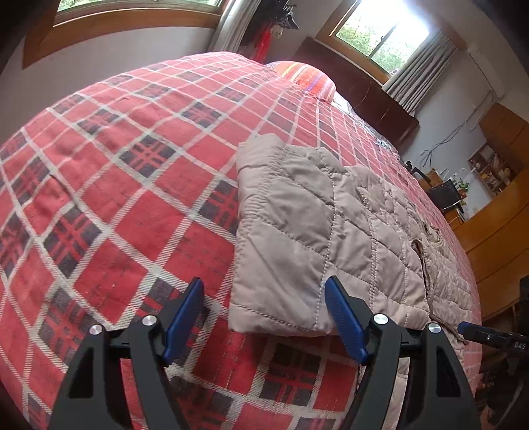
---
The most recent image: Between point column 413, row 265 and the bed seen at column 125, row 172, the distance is 29.7 cm.
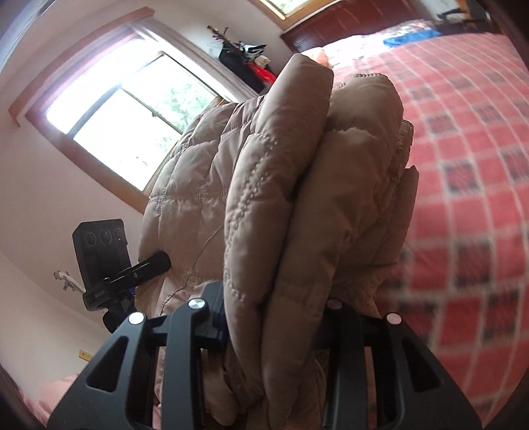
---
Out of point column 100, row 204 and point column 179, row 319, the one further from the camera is point column 100, row 204.
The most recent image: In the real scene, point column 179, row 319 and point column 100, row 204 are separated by 161.5 cm, point to point.
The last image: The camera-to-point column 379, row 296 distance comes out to 15.8 cm.
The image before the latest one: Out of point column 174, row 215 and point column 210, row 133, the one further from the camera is point column 210, row 133.
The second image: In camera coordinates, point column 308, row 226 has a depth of 6.4 cm.
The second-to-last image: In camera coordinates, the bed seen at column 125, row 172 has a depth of 13.8 cm.
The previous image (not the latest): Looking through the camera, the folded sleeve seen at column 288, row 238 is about 12.2 cm away.
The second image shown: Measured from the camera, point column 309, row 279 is 6.2 cm away.
